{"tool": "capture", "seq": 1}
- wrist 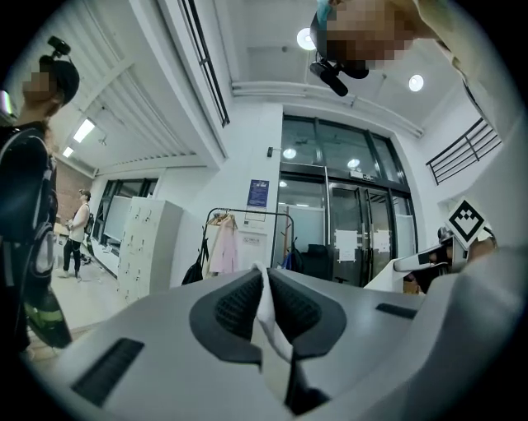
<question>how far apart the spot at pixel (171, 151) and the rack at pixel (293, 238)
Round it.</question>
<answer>Roughly 2.7 m</answer>
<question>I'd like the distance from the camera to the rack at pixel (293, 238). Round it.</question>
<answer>Roughly 1.3 m</answer>
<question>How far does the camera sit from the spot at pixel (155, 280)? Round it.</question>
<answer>Roughly 1.3 m</answer>
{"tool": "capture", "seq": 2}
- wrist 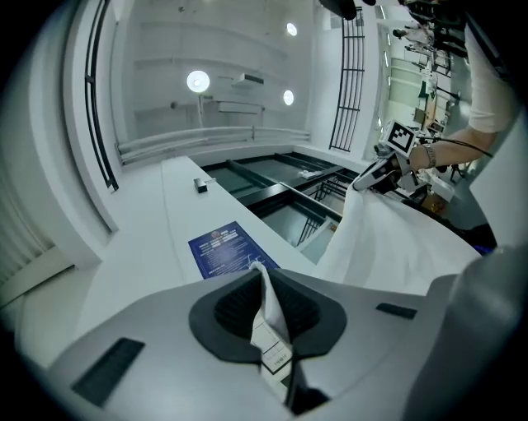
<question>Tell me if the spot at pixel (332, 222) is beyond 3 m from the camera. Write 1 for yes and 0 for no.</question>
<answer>0</answer>
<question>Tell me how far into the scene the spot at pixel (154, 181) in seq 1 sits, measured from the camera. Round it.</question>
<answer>Roughly 2.6 m</answer>
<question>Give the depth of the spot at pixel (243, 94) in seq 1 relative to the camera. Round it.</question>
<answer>Roughly 2.6 m</answer>
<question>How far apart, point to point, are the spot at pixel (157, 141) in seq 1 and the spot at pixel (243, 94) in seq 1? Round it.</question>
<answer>Roughly 2.5 m</answer>
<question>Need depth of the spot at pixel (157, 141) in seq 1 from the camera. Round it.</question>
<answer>Roughly 1.7 m</answer>
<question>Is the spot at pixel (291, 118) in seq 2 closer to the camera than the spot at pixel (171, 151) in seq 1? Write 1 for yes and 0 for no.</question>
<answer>0</answer>
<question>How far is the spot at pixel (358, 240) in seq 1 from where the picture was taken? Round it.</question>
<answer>Roughly 2.0 m</answer>
